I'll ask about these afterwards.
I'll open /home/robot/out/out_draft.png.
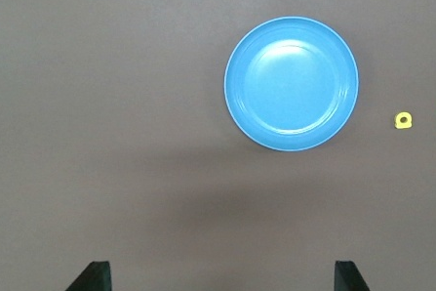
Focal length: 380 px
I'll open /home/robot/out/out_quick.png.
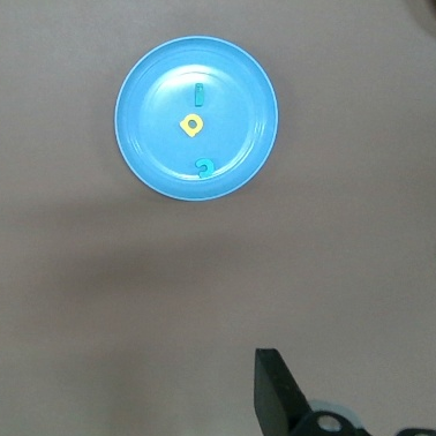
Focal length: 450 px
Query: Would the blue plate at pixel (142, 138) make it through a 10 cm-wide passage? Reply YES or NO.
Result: NO
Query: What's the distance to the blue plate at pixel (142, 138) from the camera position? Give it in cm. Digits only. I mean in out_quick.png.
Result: 55
